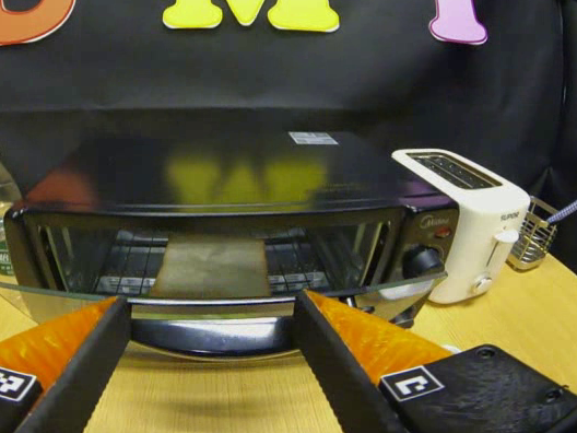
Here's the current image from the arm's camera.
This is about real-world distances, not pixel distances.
1. Next, the distance between the spot at pixel (308, 119) and the spot at pixel (311, 121).
0.8 centimetres
2. Which one's further back, the spot at pixel (308, 119) or the spot at pixel (467, 214)?
A: the spot at pixel (467, 214)
B: the spot at pixel (308, 119)
B
3. Does the spot at pixel (311, 121) lie farther from the camera than the spot at pixel (137, 374)?
A: No
B: Yes
B
4. Between the spot at pixel (460, 74) and the spot at pixel (119, 198), which is nearer the lens?
A: the spot at pixel (119, 198)
B: the spot at pixel (460, 74)
A
5. What depth would a depth sensor at the camera report for the spot at pixel (325, 58)?
A: 15.8 centimetres
B: 29.9 centimetres
C: 8.3 centimetres
D: 56.5 centimetres
D
